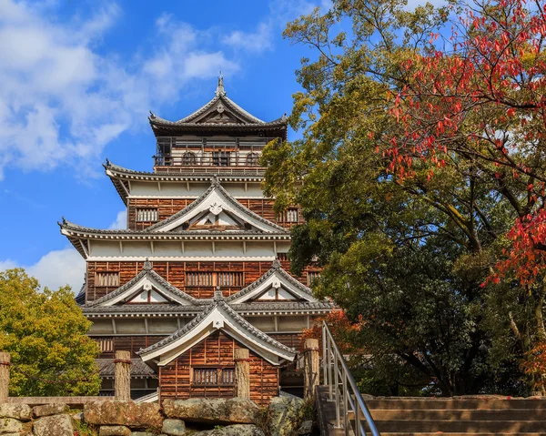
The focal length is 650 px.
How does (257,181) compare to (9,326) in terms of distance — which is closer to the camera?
(9,326)

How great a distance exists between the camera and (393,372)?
17.5m

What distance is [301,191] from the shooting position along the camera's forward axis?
16.2m

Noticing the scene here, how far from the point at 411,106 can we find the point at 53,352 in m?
16.6

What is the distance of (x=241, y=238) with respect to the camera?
31.7 meters

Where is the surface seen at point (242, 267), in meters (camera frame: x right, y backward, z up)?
(-1.52, -32.25, -2.45)

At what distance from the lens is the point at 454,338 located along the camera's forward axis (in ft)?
53.3

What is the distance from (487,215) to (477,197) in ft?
3.33

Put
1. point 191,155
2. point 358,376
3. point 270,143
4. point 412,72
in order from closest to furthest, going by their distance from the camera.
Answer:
point 412,72, point 270,143, point 358,376, point 191,155

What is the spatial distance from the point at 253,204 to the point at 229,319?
44.8ft

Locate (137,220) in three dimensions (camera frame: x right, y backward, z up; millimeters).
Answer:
(-7075, -33844, -143)

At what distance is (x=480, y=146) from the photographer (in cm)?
1269

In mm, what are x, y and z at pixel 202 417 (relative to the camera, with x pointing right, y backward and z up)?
(-1232, -11297, -3483)

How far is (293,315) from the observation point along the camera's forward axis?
29.2 m

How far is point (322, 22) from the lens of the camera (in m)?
14.9

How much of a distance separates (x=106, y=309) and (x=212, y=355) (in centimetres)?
800

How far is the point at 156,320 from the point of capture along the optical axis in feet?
96.0

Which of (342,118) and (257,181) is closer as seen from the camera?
(342,118)

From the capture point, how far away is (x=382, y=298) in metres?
16.2

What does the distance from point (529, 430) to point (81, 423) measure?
7.58 metres

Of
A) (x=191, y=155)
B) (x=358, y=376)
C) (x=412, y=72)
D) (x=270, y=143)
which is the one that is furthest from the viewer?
(x=191, y=155)

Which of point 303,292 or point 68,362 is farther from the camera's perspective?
point 303,292

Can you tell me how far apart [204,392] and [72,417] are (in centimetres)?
1169
